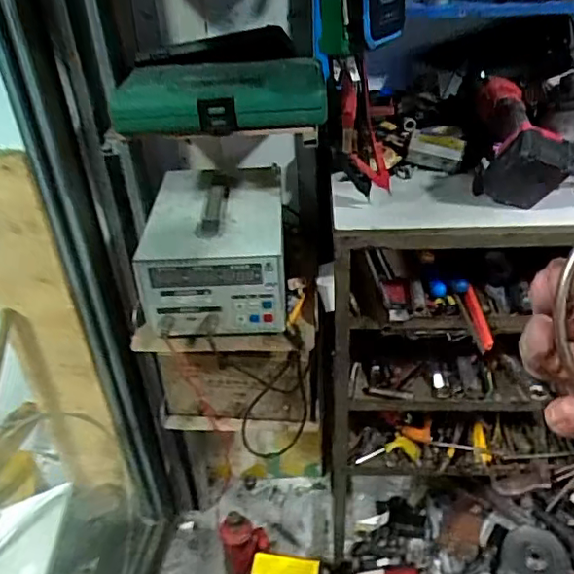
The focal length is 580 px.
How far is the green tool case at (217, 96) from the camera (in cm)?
81.4
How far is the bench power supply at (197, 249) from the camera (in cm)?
94.2
